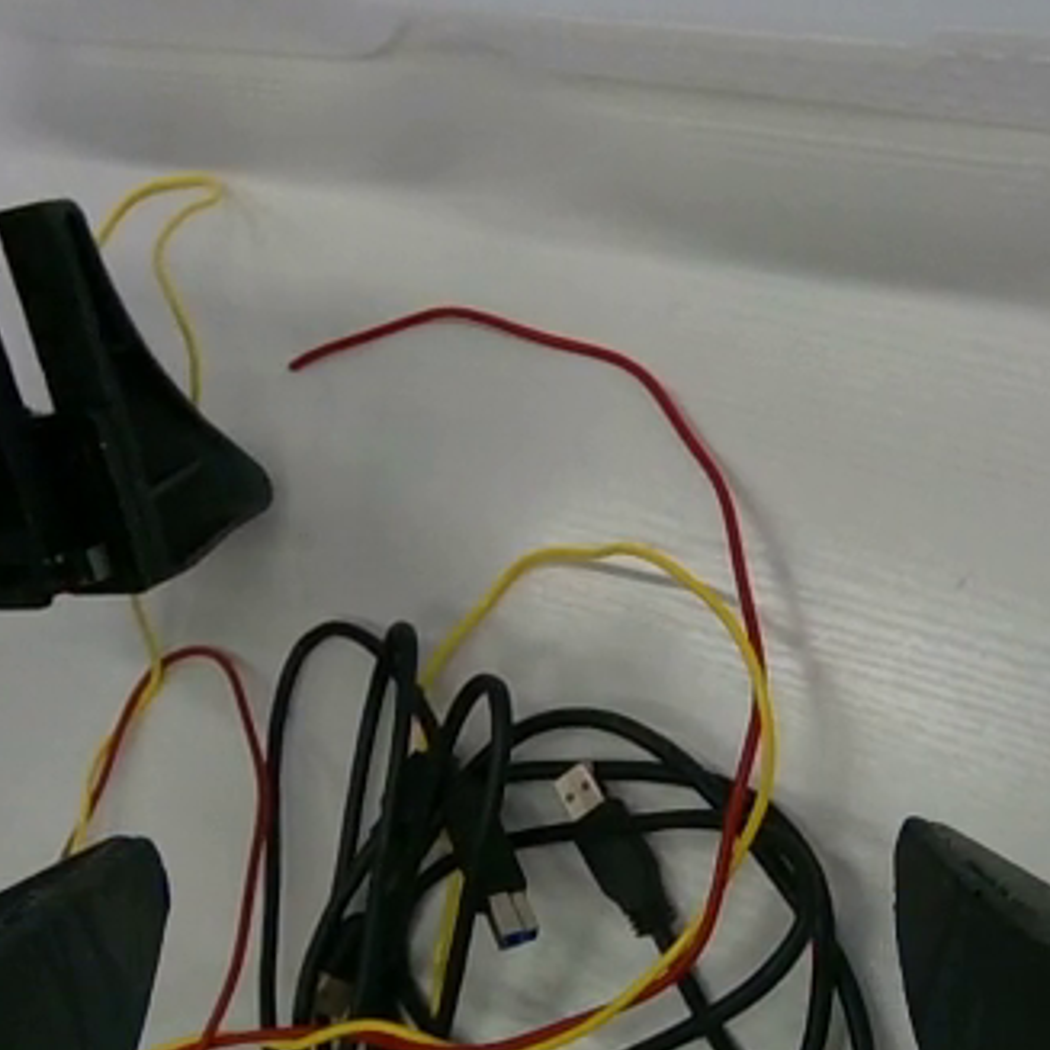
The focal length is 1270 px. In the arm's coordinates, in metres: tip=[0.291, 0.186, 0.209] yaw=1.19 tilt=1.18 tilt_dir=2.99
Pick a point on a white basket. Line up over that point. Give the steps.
White basket: pixel (900, 11)
Spot straight below the gripper: (917, 934)
Gap right in the image ≈ 0.039 m
Gap up in the image ≈ 0.157 m
Image right, in the arm's axes = (cos(yaw), sin(yaw)) = (cos(1.19), sin(1.19)) = (0.372, 0.928)
Image up, in the arm's axes = (-sin(yaw), cos(yaw)) = (-0.928, 0.372)
Move = gap right * image right + gap up * image up = 0.039 * (0.372, 0.928) + 0.157 * (-0.928, 0.372) = (-0.131, 0.095) m
Goal = tip + move = (0.291, 0.186) + (-0.131, 0.095) = (0.160, 0.281) m
Length of the move = sqrt((-0.131)^2 + 0.095^2) = 0.162 m
Already lined up (within 0.02 m)? 0.162 >= 0.02, so no
